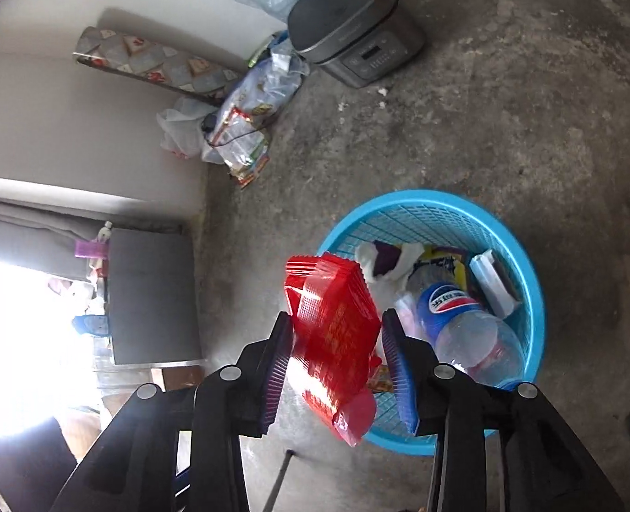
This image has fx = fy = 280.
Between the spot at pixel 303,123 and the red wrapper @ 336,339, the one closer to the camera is the red wrapper @ 336,339.
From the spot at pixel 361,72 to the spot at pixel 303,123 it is 26 centimetres.
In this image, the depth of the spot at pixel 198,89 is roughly 95 centimetres.
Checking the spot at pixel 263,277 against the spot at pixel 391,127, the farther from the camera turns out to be the spot at pixel 263,277.
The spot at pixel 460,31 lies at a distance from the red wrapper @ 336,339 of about 64 centimetres.
